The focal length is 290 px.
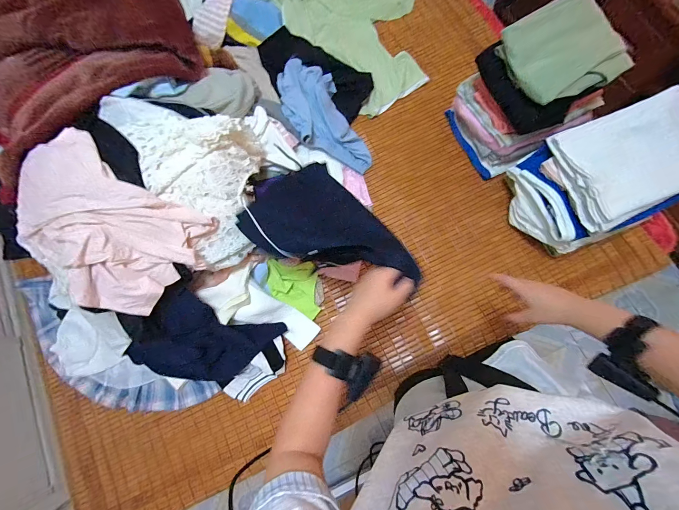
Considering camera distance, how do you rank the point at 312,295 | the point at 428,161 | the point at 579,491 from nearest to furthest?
the point at 579,491 < the point at 312,295 < the point at 428,161

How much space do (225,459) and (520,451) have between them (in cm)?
76.9

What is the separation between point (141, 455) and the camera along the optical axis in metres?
0.75

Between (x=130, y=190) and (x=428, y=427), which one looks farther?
(x=130, y=190)

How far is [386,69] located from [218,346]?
984 millimetres

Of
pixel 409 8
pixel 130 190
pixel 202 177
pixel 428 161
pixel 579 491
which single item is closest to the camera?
pixel 579 491

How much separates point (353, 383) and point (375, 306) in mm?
117

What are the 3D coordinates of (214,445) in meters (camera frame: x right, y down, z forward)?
(-0.329, 0.500, 0.750)

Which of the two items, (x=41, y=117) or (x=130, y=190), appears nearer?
(x=130, y=190)

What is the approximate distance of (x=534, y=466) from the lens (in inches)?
8.94

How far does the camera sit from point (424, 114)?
0.95 meters

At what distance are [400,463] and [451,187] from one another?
784 millimetres

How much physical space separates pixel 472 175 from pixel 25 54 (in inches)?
50.71

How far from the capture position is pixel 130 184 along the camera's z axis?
54.1 centimetres

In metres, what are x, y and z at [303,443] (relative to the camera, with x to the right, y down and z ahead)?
(-0.043, 0.227, 0.344)

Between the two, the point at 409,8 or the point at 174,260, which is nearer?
the point at 174,260

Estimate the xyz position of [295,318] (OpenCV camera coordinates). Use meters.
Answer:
(-0.120, 0.173, 0.781)

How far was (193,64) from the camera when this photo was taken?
727 mm

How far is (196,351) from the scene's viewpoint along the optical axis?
27.39 inches

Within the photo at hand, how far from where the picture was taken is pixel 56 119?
61.3 cm

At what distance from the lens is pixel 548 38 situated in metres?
0.62

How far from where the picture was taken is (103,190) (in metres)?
0.53

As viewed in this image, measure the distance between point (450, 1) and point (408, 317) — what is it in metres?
1.10
